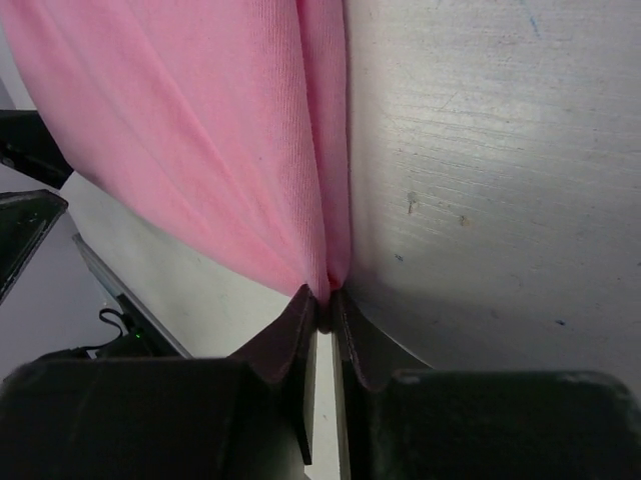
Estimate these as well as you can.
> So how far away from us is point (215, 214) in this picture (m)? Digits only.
0.174
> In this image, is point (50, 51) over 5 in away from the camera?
yep
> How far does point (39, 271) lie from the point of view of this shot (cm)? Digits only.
64.3
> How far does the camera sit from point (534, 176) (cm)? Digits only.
7.9
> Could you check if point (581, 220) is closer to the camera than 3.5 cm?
nope
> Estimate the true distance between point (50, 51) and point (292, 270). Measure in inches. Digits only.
7.2
